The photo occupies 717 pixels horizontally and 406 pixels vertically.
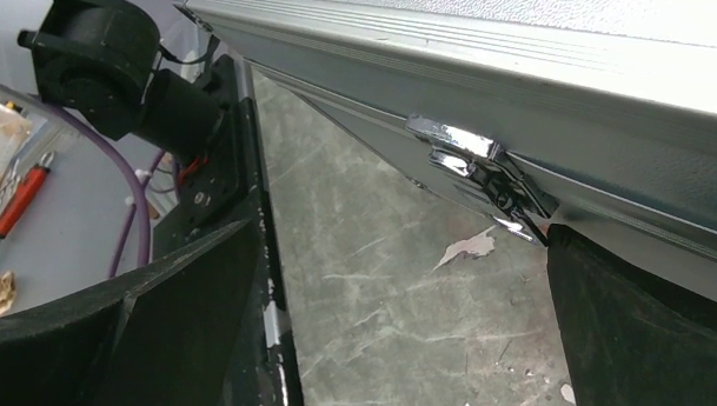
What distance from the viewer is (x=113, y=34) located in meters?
0.377

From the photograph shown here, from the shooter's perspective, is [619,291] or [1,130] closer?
[619,291]

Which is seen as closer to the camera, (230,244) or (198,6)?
(230,244)

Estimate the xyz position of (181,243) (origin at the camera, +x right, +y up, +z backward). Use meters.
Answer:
(-0.141, -0.032, -0.434)

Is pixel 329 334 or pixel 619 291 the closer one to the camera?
pixel 619 291

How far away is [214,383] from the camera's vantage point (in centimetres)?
12.8

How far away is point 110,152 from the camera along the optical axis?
0.394m

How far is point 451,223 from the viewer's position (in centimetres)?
26.9

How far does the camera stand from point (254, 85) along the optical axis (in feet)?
1.581

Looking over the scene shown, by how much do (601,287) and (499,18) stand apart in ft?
0.193

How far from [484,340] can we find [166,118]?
1.056 ft

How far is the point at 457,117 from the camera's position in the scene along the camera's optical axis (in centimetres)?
10.4

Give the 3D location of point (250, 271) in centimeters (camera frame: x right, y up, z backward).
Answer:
(-3.0, -1.9, -15.1)

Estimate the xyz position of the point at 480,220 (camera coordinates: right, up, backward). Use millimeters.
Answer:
(63, -9, -256)

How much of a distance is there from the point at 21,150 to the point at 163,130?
65.3 cm

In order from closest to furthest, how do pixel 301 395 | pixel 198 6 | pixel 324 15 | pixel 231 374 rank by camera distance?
pixel 324 15 < pixel 198 6 < pixel 301 395 < pixel 231 374

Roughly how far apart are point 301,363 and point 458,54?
25.4 cm

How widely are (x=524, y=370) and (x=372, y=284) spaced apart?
0.101 m

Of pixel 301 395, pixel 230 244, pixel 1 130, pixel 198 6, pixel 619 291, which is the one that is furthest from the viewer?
pixel 1 130

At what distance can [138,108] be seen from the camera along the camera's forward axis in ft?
1.326

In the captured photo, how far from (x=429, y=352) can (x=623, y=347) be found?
0.165 meters

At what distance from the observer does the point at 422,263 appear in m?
0.272

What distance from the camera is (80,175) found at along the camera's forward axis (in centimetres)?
67.2
